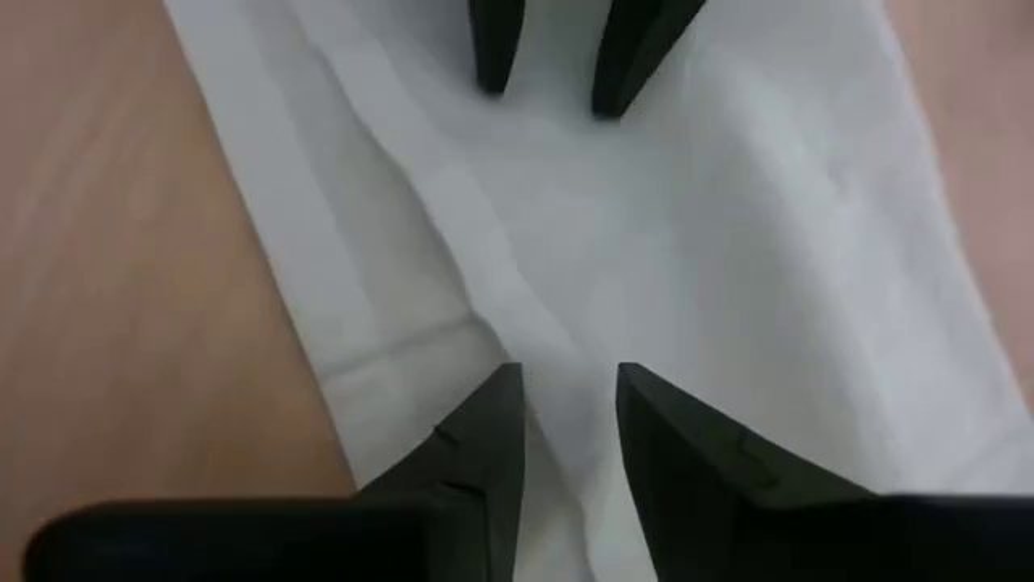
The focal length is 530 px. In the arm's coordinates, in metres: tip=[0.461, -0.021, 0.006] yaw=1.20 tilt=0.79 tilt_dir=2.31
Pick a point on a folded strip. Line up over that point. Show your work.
Folded strip: pixel (483, 307)
Where the gripper would land: (546, 388)
Offset right in the picture ≈ -0.016 m
Offset up in the picture ≈ 0.016 m
Picture right, in the arm's axes = (cos(yaw), sin(yaw)) = (cos(1.20), sin(1.20)) = (0.362, 0.932)
Picture up, in the arm's axes = (-sin(yaw), cos(yaw)) = (-0.932, 0.362)
Move = offset right × picture right + offset up × picture up = -0.016 × (0.362, 0.932) + 0.016 × (-0.932, 0.362) = (-0.021, -0.009) m
New position = tip + move = (0.461, -0.021) + (-0.021, -0.009) = (0.440, -0.030) m
Length of the move = √((-0.021)² + (-0.009)²) = 0.023 m
Lined up to begin with (within 0.02 m)? 0.023 ≥ 0.02, so no
